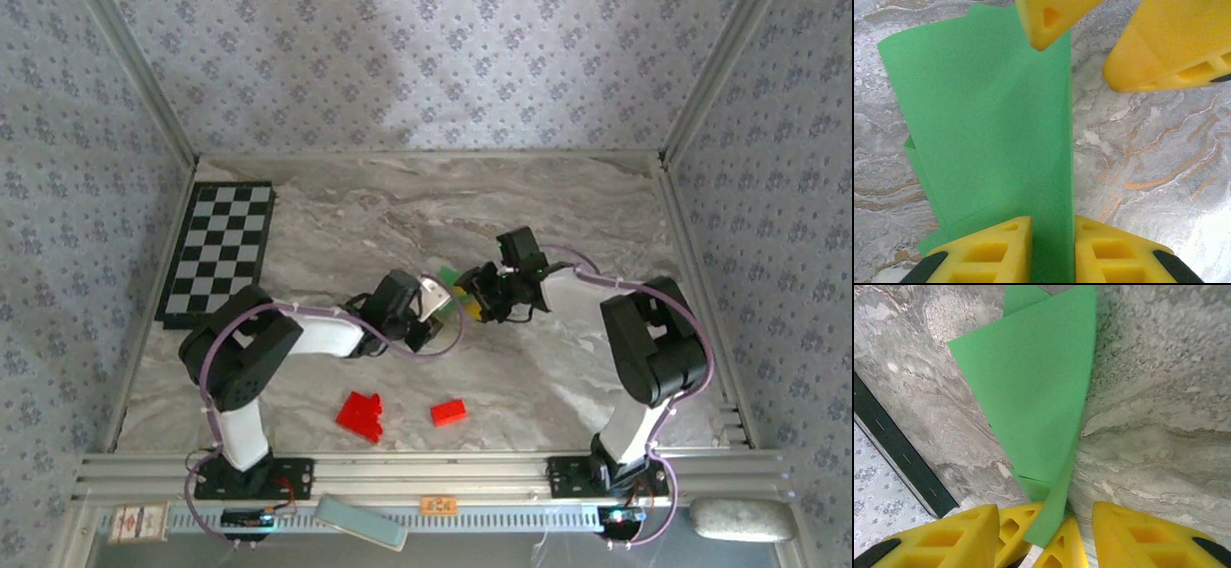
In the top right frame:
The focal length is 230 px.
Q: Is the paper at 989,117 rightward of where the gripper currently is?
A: No
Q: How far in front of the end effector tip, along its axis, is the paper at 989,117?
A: 3.6 cm
